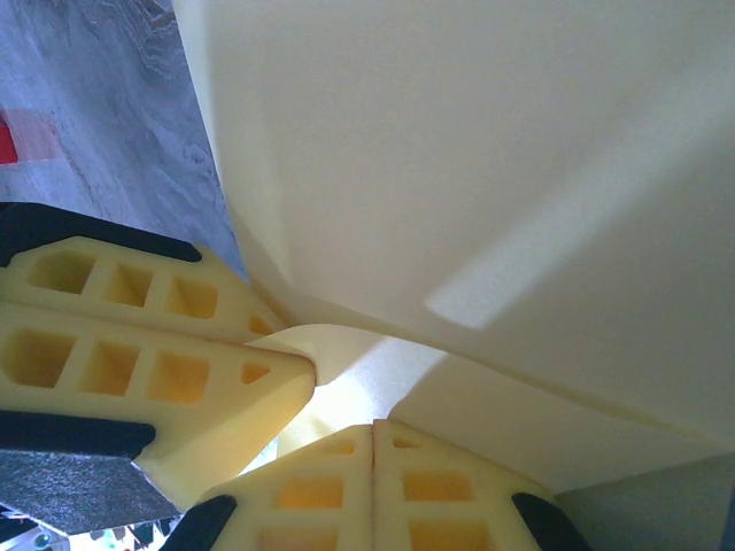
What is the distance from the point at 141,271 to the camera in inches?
3.82

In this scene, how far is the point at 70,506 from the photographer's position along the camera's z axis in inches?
3.38

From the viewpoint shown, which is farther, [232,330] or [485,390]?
[232,330]

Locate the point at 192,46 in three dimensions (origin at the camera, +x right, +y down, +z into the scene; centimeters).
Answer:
(-3.9, -5.0, 9.7)

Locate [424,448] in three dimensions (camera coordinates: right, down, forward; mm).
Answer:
(10, 30, 78)

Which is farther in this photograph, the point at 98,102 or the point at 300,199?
the point at 98,102

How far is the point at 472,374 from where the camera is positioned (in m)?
0.07

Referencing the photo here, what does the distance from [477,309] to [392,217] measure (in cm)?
2.0

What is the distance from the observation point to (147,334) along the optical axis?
8.7 cm

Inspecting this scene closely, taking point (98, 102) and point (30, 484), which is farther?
point (98, 102)

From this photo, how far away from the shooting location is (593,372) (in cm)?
5.6

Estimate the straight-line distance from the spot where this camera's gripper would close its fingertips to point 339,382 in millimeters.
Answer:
15

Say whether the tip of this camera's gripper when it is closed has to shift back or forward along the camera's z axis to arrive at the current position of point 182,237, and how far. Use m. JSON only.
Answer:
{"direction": "forward", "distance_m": 0.053}

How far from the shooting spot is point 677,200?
4.4 cm

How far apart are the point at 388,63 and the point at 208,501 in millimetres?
67

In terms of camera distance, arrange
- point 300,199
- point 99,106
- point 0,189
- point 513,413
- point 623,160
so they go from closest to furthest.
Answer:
point 623,160, point 513,413, point 300,199, point 99,106, point 0,189

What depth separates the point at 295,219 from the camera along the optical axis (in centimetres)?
9.1

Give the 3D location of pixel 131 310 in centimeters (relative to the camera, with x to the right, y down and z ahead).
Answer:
(-4.8, 0.7, 8.9)

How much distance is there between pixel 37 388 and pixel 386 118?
0.07m

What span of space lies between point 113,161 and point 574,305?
0.18m

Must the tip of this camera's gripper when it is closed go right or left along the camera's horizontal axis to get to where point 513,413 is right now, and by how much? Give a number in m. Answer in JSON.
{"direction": "right", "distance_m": 0.020}

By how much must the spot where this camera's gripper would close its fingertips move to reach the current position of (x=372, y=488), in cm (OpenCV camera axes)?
(-0.1, -0.4, -2.8)

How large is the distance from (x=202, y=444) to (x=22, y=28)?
0.26 meters

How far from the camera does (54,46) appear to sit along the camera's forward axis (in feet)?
0.63

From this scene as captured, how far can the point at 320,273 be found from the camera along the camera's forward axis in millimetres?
91

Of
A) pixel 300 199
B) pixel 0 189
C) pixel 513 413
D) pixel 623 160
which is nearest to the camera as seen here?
pixel 623 160

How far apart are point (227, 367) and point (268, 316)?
0.058 ft
